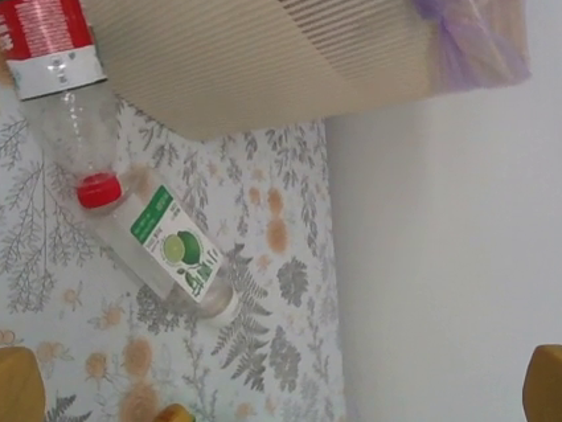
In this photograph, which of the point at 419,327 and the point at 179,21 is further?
the point at 419,327

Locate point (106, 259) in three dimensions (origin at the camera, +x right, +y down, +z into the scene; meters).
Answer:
(-0.141, 0.039, 0.422)

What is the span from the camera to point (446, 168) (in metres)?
0.688

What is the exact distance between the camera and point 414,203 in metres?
0.710

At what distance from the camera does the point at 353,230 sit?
0.760 meters

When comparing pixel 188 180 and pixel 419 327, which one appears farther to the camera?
pixel 419 327

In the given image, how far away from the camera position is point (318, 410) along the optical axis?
2.078 feet

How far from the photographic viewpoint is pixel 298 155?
0.672m

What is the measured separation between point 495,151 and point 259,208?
30.9 cm

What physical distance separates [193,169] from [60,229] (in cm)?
15.7

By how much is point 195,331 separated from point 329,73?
271 mm

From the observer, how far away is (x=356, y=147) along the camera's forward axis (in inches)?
30.21

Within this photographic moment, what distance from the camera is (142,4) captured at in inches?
14.16

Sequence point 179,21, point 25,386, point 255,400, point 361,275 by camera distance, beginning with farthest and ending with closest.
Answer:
point 361,275
point 255,400
point 179,21
point 25,386

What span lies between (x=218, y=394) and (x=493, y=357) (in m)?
0.344

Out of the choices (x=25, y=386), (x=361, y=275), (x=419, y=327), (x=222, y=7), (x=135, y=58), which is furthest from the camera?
(x=361, y=275)

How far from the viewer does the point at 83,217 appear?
16.10 inches

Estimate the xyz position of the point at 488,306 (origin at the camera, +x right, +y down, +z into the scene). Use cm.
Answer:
(25.5, 11.7, 64.6)

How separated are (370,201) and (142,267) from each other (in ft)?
1.337

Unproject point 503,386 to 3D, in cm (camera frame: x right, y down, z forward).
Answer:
(26.5, 20.9, 63.0)

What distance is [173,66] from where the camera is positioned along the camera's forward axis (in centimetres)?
39.4

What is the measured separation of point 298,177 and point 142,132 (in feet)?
0.816

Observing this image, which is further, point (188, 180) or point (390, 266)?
point (390, 266)
